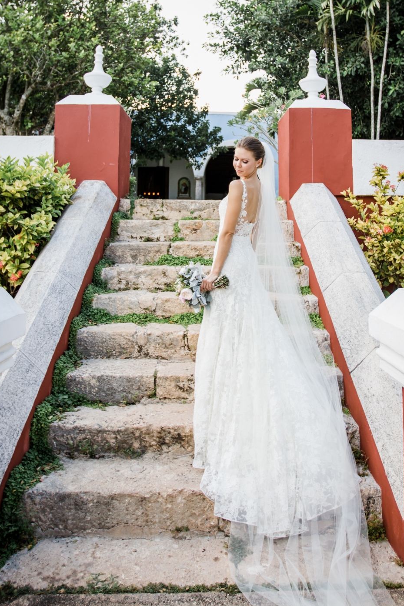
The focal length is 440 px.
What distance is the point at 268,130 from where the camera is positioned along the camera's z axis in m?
11.0

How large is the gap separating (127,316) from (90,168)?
1.96m

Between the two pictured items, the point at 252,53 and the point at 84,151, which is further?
the point at 252,53

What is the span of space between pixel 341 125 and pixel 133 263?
2398 mm

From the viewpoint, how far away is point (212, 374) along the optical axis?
93.3 inches

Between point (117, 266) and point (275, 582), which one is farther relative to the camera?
point (117, 266)

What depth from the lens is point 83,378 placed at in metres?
2.71

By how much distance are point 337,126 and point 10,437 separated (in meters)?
3.82

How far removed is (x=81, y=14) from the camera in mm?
11126

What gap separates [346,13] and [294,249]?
25.9ft

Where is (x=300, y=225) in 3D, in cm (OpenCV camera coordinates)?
(85, -67, 379)

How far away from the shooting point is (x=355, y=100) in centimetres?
1029

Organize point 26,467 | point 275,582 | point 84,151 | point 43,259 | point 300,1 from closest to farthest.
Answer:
point 275,582 < point 26,467 < point 43,259 < point 84,151 < point 300,1

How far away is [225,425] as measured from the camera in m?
2.25

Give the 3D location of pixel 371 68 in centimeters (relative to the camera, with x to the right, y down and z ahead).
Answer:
(340, -470, 860)

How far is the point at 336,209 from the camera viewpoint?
12.0 ft

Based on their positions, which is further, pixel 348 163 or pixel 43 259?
pixel 348 163

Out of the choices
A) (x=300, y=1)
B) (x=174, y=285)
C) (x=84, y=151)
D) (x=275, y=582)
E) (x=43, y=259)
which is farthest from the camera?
(x=300, y=1)

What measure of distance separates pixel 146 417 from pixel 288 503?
2.95 ft

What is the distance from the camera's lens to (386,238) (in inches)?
135

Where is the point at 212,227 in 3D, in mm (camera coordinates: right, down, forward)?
(102, -742, 4283)

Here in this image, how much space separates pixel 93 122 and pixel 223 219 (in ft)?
8.74

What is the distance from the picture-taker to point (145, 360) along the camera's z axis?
3.00 m
